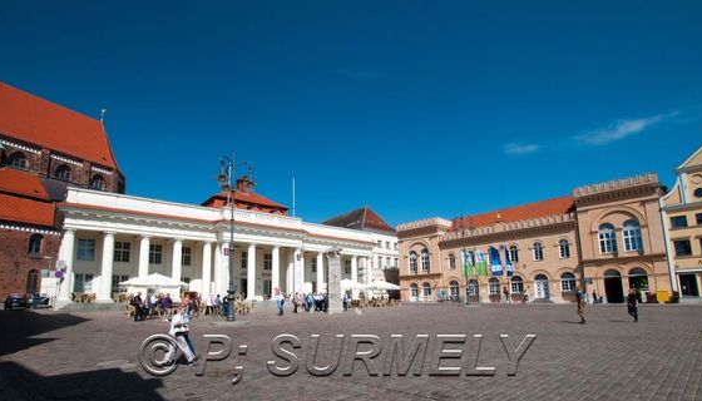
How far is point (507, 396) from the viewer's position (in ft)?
19.8

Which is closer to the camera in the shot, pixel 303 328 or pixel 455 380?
pixel 455 380

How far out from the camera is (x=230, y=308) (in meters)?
21.3

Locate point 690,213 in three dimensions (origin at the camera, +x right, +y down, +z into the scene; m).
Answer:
(30.98, 1.25, 39.41)

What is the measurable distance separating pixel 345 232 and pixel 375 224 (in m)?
16.1

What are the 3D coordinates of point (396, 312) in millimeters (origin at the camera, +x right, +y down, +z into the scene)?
(3145, 7800, 28993)

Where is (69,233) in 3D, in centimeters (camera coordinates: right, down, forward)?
(-2245, 267, 3255)

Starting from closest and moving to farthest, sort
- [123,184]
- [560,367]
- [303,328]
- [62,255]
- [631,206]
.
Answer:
[560,367] → [303,328] → [62,255] → [631,206] → [123,184]

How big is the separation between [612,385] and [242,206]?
43.9 m

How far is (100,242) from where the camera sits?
36.1 metres

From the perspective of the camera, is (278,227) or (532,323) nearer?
(532,323)

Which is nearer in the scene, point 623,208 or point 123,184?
point 623,208

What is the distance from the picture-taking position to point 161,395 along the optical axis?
621 centimetres

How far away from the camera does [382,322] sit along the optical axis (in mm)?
19811

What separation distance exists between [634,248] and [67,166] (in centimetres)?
6154

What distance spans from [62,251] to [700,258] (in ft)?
177

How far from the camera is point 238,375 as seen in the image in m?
7.45

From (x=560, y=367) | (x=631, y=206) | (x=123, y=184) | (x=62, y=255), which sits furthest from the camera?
(x=123, y=184)

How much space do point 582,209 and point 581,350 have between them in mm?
39751

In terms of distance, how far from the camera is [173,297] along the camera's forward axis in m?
35.5

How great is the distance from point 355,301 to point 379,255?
1175 inches

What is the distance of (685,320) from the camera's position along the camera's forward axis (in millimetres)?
19265

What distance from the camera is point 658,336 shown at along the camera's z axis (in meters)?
13.1
